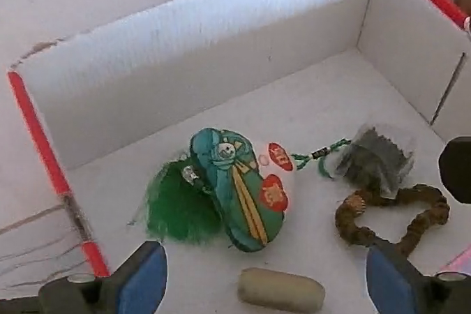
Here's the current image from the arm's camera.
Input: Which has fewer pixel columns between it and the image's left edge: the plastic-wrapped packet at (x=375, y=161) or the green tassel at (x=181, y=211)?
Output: The green tassel.
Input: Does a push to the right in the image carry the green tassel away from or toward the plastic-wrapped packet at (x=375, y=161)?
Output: Toward.
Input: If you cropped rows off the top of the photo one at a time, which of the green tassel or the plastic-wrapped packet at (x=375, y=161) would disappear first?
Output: The plastic-wrapped packet.
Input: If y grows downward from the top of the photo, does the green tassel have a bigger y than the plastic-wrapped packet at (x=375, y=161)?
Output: Yes.
